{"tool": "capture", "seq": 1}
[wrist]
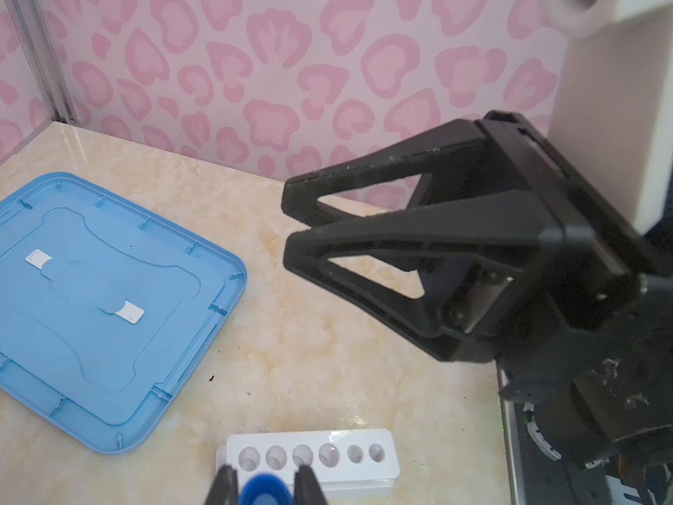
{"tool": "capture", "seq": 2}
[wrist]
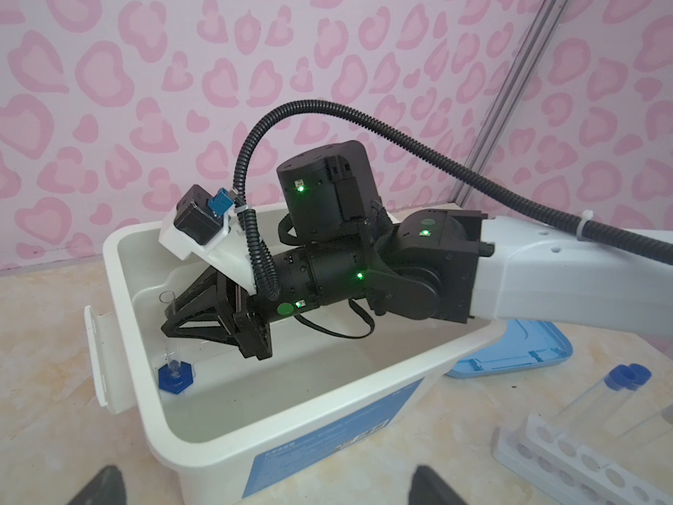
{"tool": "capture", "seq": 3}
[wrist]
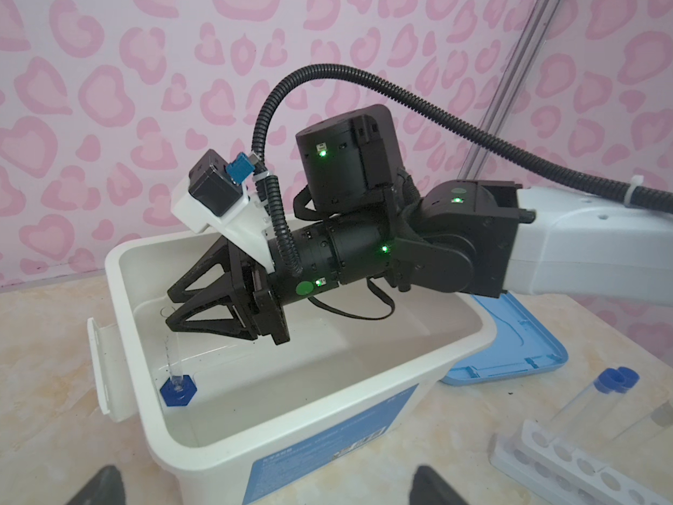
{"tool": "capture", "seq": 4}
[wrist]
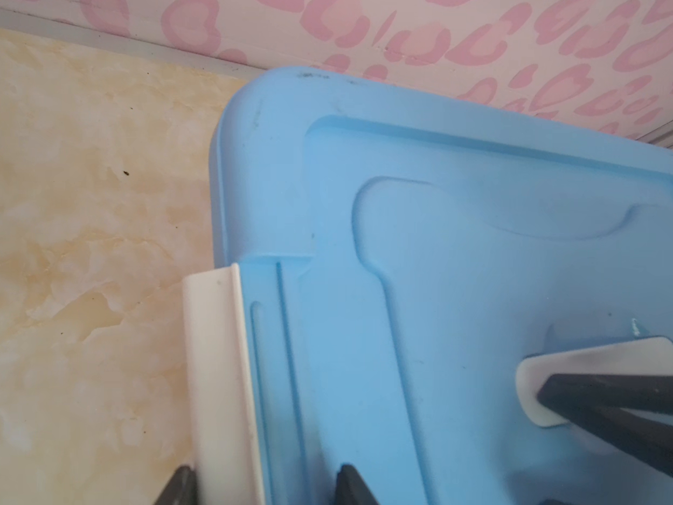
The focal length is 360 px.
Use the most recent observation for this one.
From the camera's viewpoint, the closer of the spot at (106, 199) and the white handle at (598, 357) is the white handle at (598, 357).
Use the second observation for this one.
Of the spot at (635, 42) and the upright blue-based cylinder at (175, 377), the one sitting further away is the spot at (635, 42).
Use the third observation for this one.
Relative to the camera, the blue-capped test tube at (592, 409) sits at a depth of 39.4 centimeters.
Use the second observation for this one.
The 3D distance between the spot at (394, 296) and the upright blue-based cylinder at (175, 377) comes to 26.9 centimeters.
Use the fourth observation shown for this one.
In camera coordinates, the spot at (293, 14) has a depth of 36.5 centimeters.
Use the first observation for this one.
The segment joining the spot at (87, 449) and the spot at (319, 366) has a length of 23.6 centimeters.
